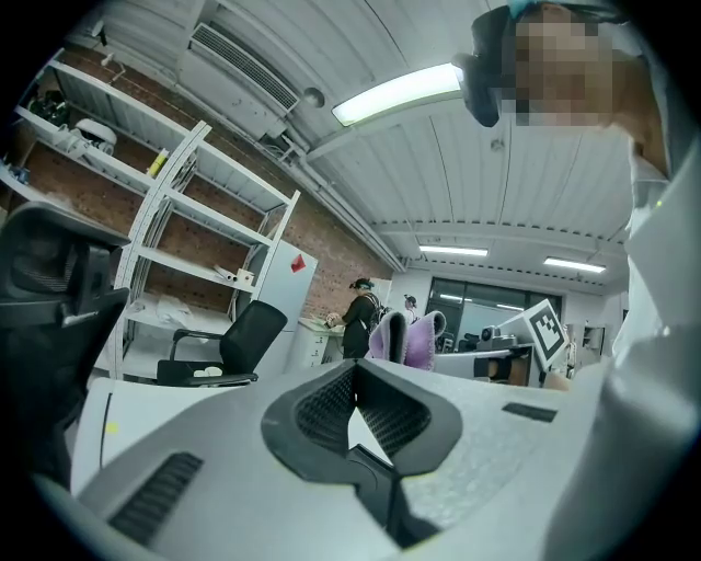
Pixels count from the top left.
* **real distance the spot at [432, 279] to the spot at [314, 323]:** 11.8 ft
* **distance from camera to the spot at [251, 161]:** 5.2 ft
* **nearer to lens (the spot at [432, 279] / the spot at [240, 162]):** the spot at [240, 162]
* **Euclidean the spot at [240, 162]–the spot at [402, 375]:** 7.9 ft
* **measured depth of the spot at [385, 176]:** 6.9 ft
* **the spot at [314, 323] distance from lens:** 7.8 ft
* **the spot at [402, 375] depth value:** 0.3 ft
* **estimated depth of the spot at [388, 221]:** 10.7 ft
